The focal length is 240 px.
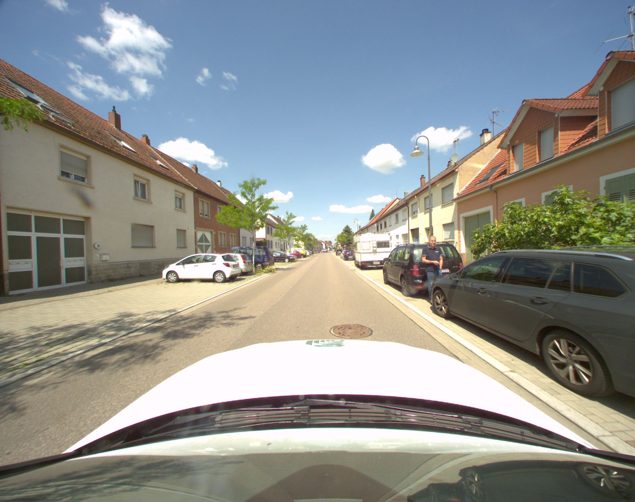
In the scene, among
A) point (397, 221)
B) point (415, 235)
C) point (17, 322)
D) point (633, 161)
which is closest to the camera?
point (17, 322)

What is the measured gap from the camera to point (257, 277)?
14.5m

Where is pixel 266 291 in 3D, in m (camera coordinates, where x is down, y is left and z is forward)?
(1.60, 2.17, 9.30)

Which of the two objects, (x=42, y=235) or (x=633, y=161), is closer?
(x=633, y=161)

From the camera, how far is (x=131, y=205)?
14.7 meters

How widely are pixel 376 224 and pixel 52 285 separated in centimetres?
4428

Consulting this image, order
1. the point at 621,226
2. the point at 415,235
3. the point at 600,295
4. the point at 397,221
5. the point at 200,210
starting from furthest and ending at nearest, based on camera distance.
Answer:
the point at 397,221, the point at 415,235, the point at 200,210, the point at 621,226, the point at 600,295

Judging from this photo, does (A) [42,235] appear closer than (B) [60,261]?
Yes

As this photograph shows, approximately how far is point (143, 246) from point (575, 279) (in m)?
19.5

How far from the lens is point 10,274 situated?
8.86 metres

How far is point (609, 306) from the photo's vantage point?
219 cm

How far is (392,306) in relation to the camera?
6.33m

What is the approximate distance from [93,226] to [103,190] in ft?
6.84

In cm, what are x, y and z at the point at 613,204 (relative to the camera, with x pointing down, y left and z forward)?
(-140, -912, 743)

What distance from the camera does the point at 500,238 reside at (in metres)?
7.40

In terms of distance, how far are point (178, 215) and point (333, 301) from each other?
702 inches

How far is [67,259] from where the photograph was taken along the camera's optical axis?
11153 millimetres

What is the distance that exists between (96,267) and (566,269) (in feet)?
56.4

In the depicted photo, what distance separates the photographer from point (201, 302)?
7.68 metres

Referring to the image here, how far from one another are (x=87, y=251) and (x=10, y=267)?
3223 millimetres

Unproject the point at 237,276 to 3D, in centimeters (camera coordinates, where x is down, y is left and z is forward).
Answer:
(151, 479, 1351)

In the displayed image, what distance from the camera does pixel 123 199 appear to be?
14.1 m

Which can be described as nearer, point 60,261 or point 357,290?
point 357,290
